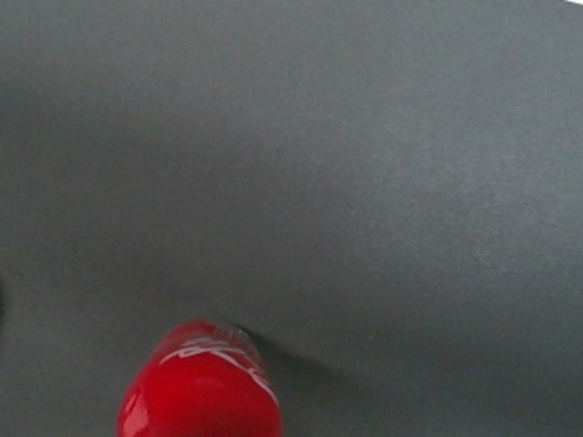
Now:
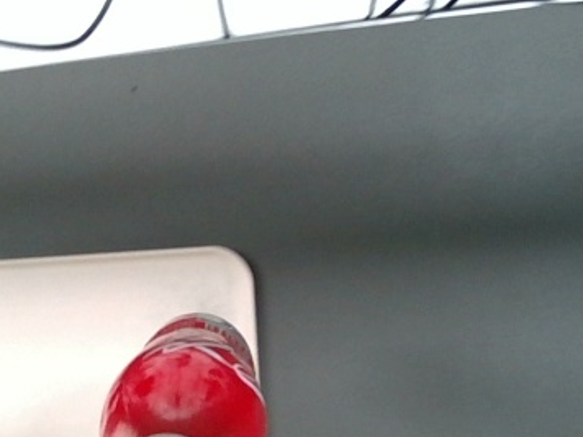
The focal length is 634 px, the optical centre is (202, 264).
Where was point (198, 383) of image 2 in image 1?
moved
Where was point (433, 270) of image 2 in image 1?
[285, 388]
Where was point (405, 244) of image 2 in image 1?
[256, 330]
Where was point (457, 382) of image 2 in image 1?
out of view
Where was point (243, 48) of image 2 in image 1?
out of view
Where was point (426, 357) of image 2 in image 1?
out of view
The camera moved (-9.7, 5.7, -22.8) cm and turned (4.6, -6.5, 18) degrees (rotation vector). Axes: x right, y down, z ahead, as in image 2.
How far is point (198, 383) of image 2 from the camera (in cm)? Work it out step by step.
Match in image 1: it moved, so can't triangulate
Depth by eye ≈ 17.1 cm
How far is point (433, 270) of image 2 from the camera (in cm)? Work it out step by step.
Match in image 1: (285, 388)
Lens distortion: small
Without the rotation = (285, 388) rotated by (-4.6, 6.5, -18) degrees = (405, 400)
Parallax in y = 400 − 270 = 130 px
Pixels from centre = 400 − 264 = 136 px
Depth = (focal length × move down − pixels from centre × move ahead) ÷ parallax = (634 × 5.7 − 136 × (-22.8)) ÷ 130 = (3613.8 − (-3100.8)) ÷ 130 = 6714.6 ÷ 130 = 51.7 cm
